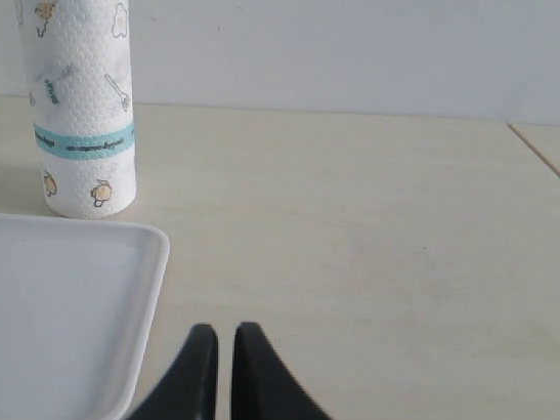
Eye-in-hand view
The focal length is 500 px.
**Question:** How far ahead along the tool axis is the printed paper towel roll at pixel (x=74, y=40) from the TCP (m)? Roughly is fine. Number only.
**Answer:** 0.29

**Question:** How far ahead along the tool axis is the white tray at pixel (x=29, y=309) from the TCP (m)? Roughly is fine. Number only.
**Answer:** 0.21

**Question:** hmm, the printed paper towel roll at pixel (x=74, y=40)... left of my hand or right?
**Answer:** left

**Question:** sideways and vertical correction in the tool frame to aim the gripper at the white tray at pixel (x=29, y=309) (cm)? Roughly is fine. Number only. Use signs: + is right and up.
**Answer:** (-14, -11)

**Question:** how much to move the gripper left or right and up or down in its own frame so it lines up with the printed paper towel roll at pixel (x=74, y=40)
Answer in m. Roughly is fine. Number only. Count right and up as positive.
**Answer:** (-0.11, 0.07)

